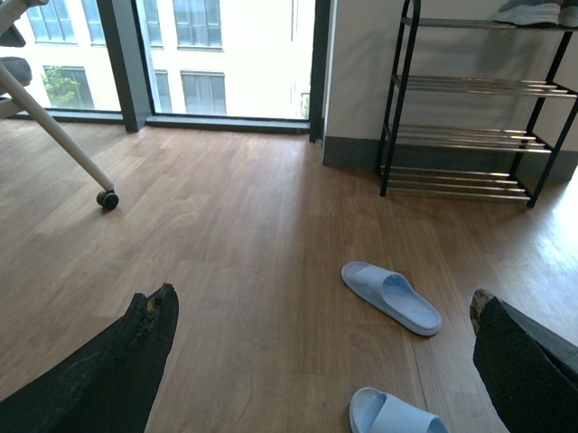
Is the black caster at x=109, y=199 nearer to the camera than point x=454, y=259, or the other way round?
point x=454, y=259
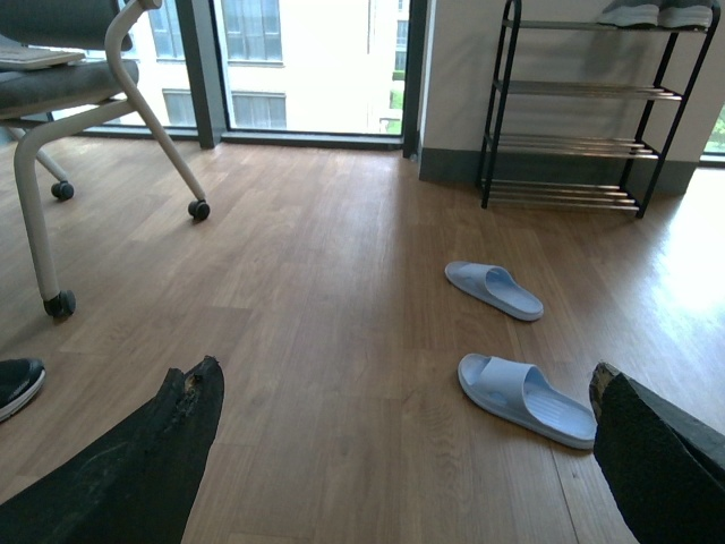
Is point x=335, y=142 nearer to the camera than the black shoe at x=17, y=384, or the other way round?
black shoe at x=17, y=384
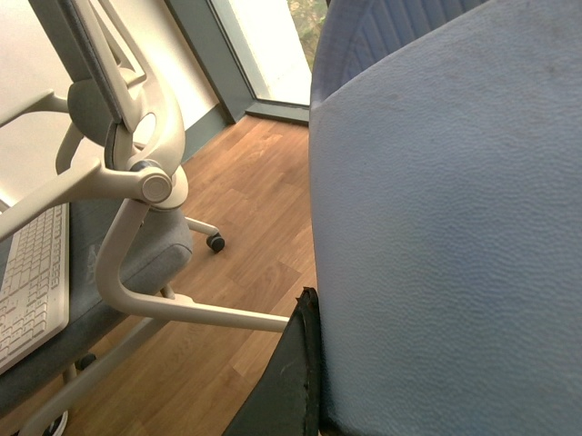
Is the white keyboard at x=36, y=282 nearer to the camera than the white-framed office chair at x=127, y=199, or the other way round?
white-framed office chair
